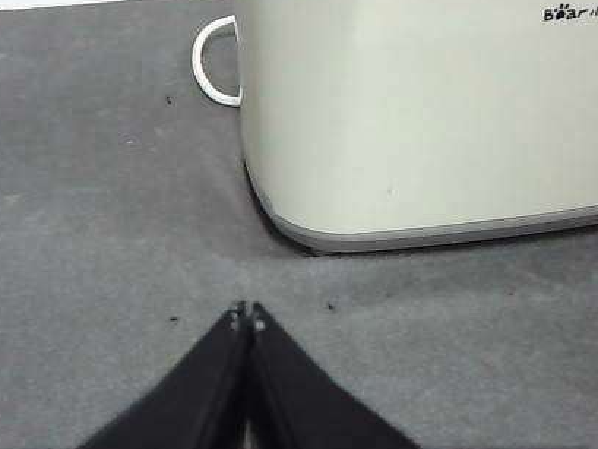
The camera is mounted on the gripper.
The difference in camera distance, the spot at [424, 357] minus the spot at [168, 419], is two hundred two millimetres.
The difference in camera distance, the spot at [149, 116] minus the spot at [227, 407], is three hundred eighty-one millimetres.
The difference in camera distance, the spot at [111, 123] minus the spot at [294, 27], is two hundred four millimetres.
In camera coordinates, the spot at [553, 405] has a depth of two hundred sixty-nine millimetres.
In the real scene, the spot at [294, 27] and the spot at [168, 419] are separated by two hundred seven millimetres, point to point.
